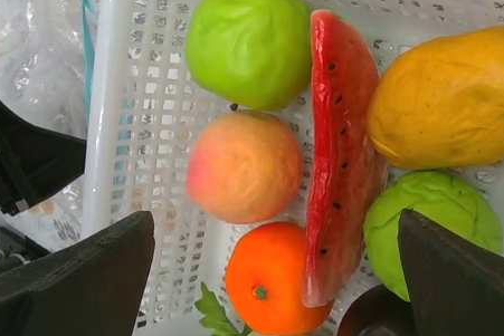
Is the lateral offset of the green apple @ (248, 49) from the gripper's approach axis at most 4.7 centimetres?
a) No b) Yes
b) Yes
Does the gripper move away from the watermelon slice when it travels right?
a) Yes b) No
b) No
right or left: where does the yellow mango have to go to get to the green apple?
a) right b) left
b) left
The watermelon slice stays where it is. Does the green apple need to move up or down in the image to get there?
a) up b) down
b) down
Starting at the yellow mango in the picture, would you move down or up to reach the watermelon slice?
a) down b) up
a) down
